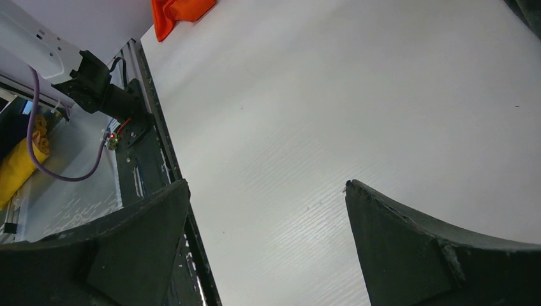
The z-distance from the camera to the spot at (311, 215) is 30.0 centimetres.
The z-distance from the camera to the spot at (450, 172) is 24.5 centimetres.
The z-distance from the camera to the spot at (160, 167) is 47.6 centimetres.
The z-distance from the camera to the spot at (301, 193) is 31.6 centimetres.
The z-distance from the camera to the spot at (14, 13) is 39.3 centimetres.
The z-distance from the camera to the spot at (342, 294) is 25.4 centimetres.
